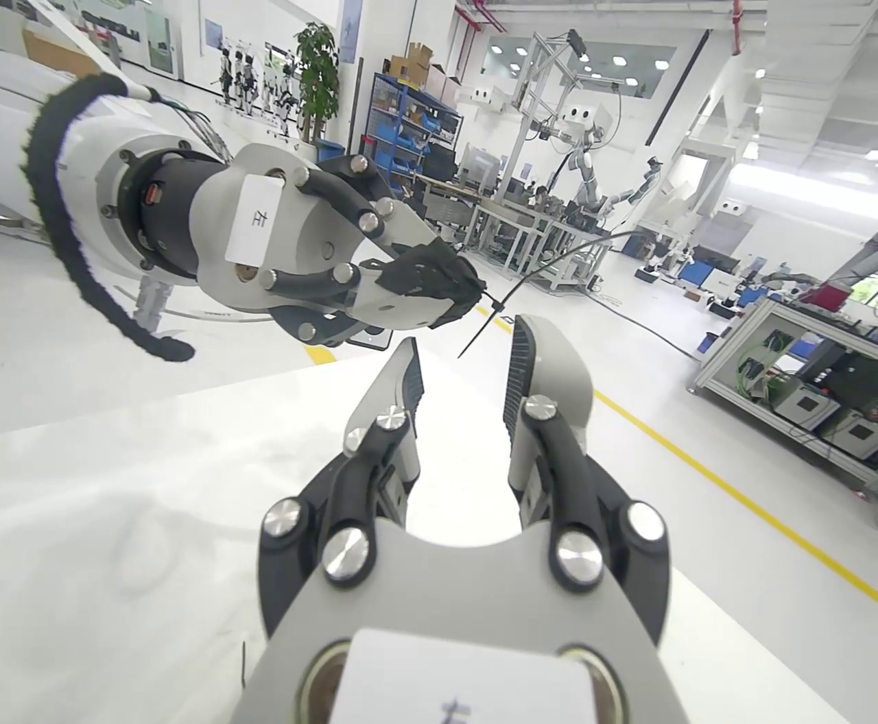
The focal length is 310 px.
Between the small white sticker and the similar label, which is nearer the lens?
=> The similar label, I think.
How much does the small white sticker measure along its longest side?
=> I'd say 0.039 m.
